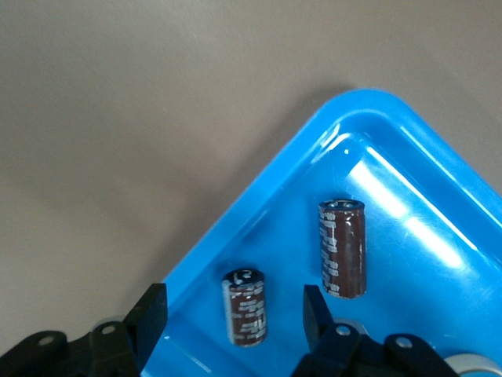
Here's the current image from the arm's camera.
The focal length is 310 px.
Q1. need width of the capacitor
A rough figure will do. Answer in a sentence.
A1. Side to side, the width of the capacitor is about 3 centimetres.

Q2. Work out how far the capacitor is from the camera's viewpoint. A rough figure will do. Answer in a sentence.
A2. The distance from the camera to the capacitor is 20 centimetres.

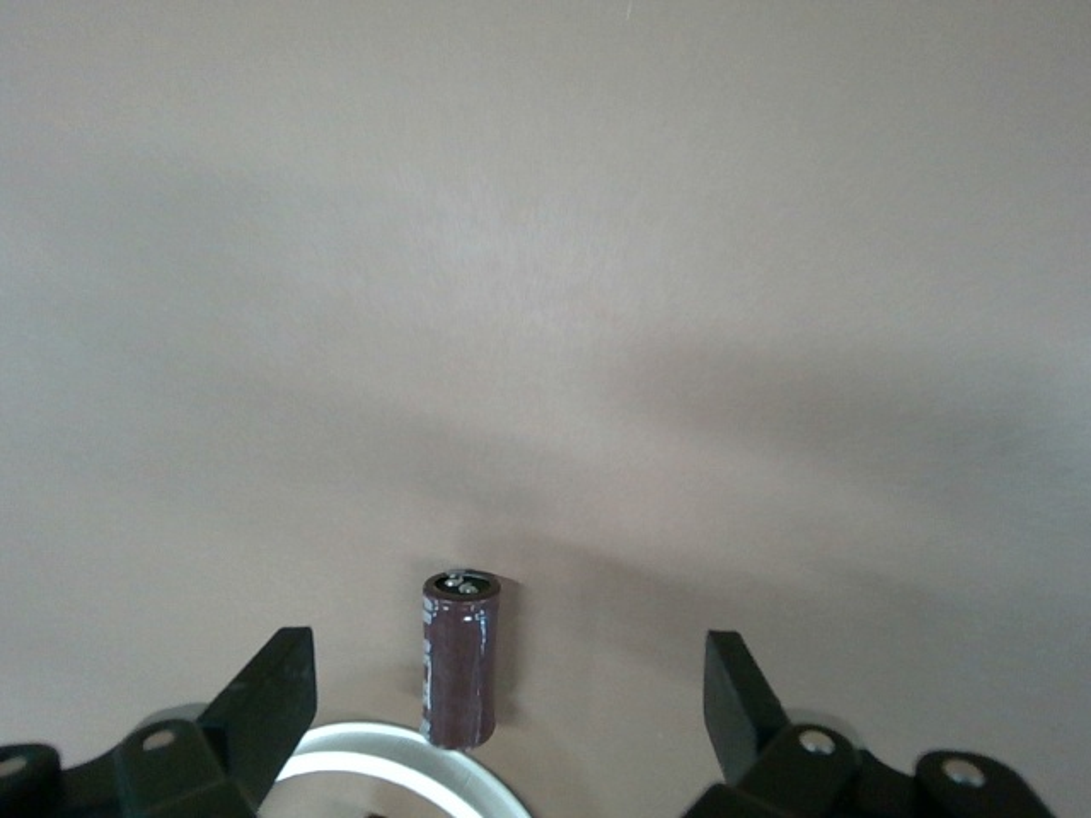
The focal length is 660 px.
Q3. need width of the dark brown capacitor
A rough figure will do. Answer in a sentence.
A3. Side to side, the width of the dark brown capacitor is about 3 centimetres.

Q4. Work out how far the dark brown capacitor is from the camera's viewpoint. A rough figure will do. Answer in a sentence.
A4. The distance from the camera to the dark brown capacitor is 24 centimetres.

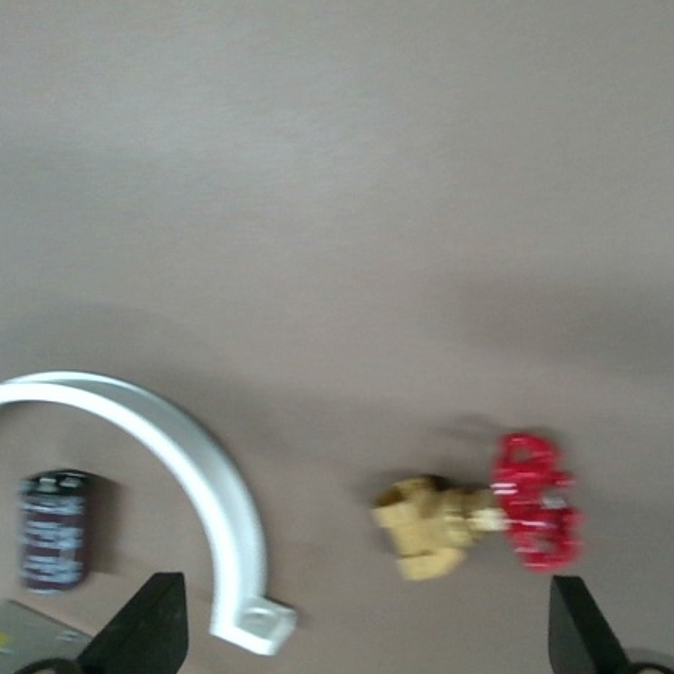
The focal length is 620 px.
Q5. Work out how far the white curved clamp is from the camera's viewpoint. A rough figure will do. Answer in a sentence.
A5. The distance from the camera to the white curved clamp is 24 centimetres.

